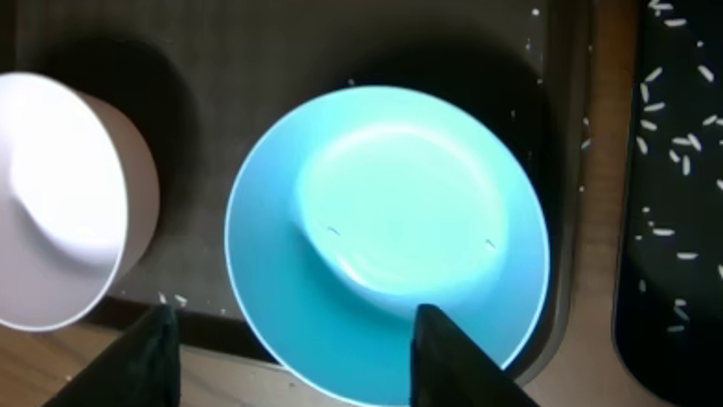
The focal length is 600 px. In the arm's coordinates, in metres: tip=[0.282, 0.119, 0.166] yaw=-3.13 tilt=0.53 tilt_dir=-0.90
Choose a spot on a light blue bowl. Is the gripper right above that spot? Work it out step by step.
Light blue bowl: at (385, 210)
Going straight down, the gripper lands at: (423, 214)
Gap right in the image ≈ -0.016 m
Gap up in the image ≈ 0.000 m
Image right, in the arm's axes = (cos(yaw), sin(yaw)) = (cos(-3.13), sin(-3.13)) = (-1.000, -0.012)
Image up, in the arm's axes = (-sin(yaw), cos(yaw)) = (0.012, -1.000)
Move = gap right × image right + gap up × image up = -0.016 × (-1.000, -0.012) + 0.000 × (0.012, -1.000) = (0.016, 0.000) m
Goal = tip + move = (0.282, 0.119) + (0.016, 0.000) = (0.298, 0.119) m
Distance to move = √(0.016² + 0.000²) = 0.016 m
Lined up (within 0.02 m)? 0.016 < 0.02, so yes
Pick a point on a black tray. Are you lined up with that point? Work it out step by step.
Black tray: at (201, 23)
Going straight down, the gripper lands at: (423, 214)
Gap right in the image ≈ -0.107 m
Gap up in the image ≈ 0.087 m
Image right, in the arm's axes = (cos(yaw), sin(yaw)) = (cos(-3.13), sin(-3.13)) = (-1.000, -0.012)
Image up, in the arm's axes = (-sin(yaw), cos(yaw)) = (0.012, -1.000)
Move = gap right × image right + gap up × image up = -0.107 × (-1.000, -0.012) + 0.087 × (0.012, -1.000) = (0.108, -0.086) m
Goal = tip + move = (0.282, 0.119) + (0.108, -0.086) = (0.390, 0.033) m
Distance to move = √(0.108² + (-0.086)²) = 0.138 m
Lined up (within 0.02 m)? 0.138 ≥ 0.02, so no
